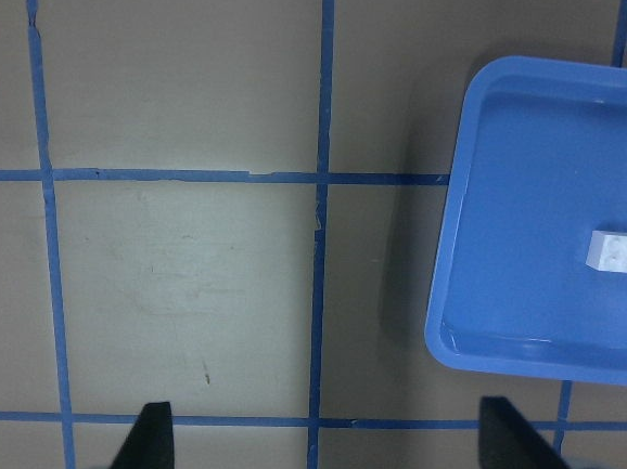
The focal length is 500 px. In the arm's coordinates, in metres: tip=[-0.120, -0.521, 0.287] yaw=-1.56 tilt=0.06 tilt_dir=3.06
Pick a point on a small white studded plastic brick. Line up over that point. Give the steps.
Small white studded plastic brick: pixel (609, 245)
Where the gripper would land: (300, 239)
Error right in the image ~ 0.268 m
Error up in the image ~ -0.009 m
Image right, in the arm's axes = (cos(yaw), sin(yaw)) = (cos(-1.56), sin(-1.56)) = (0.011, -1.000)
Image up, in the arm's axes = (-sin(yaw), cos(yaw)) = (1.000, 0.011)
Move = error right * image right + error up * image up = 0.268 * (0.011, -1.000) + (-0.009) * (1.000, 0.011) = (-0.006, -0.268) m
Target = tip + move = (-0.120, -0.521) + (-0.006, -0.268) = (-0.126, -0.789) m
Distance to move = sqrt((-0.006)**2 + (-0.268)**2) = 0.268 m
Lined up before moving (within 0.02 m)? 0.268 >= 0.02, so no
